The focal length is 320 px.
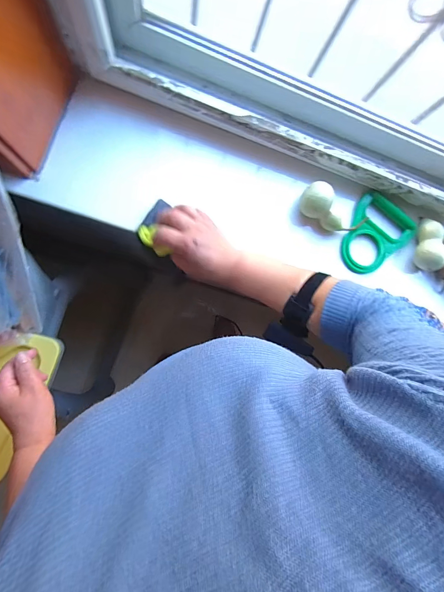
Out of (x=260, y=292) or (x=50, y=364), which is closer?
(x=260, y=292)

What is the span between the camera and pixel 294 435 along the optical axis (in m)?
0.194

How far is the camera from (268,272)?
44.2cm

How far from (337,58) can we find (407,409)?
68.5 cm

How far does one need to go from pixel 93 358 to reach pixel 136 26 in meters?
1.100

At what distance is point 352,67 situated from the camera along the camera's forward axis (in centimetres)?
60.8

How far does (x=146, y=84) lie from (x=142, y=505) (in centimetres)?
55.5

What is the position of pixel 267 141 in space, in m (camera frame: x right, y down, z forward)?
(0.077, -0.261, 0.533)

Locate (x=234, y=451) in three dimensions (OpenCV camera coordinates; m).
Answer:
(0.008, 0.096, 0.199)

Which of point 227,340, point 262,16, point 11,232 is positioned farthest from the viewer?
point 262,16

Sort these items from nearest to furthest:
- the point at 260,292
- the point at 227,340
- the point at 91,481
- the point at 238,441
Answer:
the point at 238,441, the point at 91,481, the point at 227,340, the point at 260,292

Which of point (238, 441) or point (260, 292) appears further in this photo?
point (260, 292)

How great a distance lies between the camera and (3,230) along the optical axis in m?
0.505

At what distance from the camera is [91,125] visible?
565mm

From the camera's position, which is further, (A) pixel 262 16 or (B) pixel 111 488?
(A) pixel 262 16

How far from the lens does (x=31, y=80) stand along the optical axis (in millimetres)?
424

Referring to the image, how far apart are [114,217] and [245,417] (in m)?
0.565

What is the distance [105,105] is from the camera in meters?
0.565

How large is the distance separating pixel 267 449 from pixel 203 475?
0.042 metres

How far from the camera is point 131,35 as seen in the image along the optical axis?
1.635 ft

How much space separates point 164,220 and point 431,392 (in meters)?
0.390

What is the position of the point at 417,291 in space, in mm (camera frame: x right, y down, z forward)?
(394, -9, 634)

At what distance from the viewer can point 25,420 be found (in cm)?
43.5
